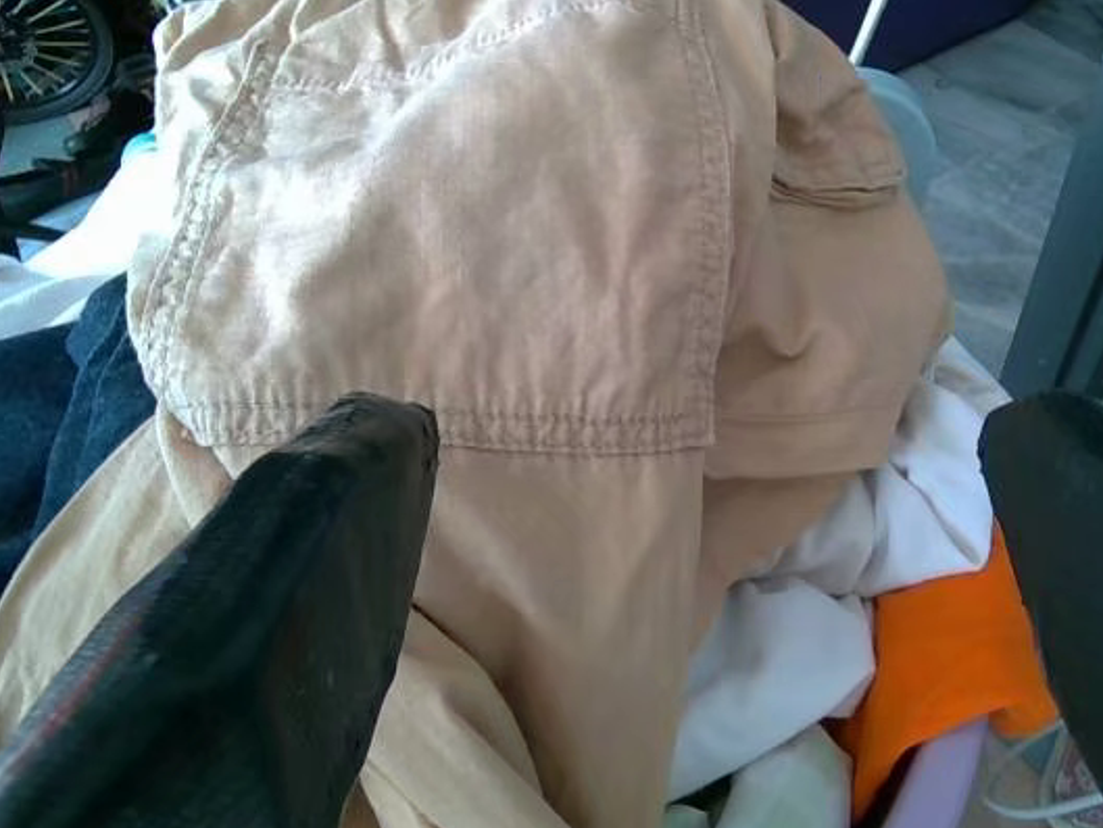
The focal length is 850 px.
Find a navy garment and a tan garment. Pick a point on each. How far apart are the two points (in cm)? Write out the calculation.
Navy garment: pixel (67, 395), depth ~ 19.3 cm
Tan garment: pixel (545, 186), depth ~ 18.7 cm
Difference in the image plane ~ 11.9 cm
Depth difference = 19.3 - 18.7 = 0.6 cm
Total distance = sqrt(difference in the image plane**2 + depth difference**2) = sqrt(11.9**2 + 0.6**2) = 11.9 cm
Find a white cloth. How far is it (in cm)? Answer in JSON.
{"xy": [782, 662], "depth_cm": 24.1}
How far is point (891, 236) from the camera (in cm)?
26.5
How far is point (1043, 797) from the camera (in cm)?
78.9
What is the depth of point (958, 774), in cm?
22.6
